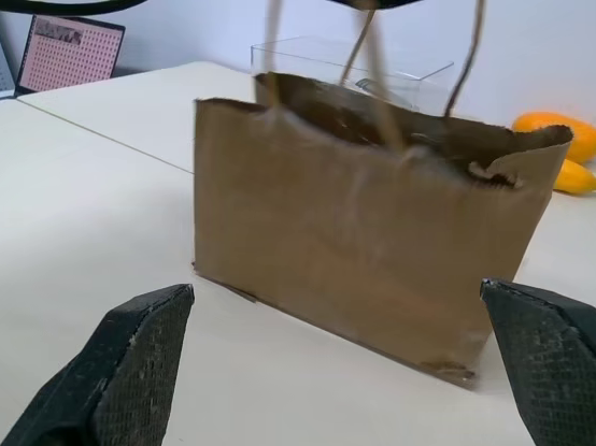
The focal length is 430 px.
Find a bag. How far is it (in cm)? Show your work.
Position in the image: (371, 241)
Edges: (196, 131), (521, 259)
Size in pixels = √((521 - 196)² + (259 - 131)²) = 349 px
Actual size ≈ 20.2 cm
Distance = focal length × actual size / size in pixels = 430 × 20.2 / 349 = 24.9 cm
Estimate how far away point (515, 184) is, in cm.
20.7
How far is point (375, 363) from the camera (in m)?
0.272
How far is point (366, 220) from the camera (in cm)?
24.5
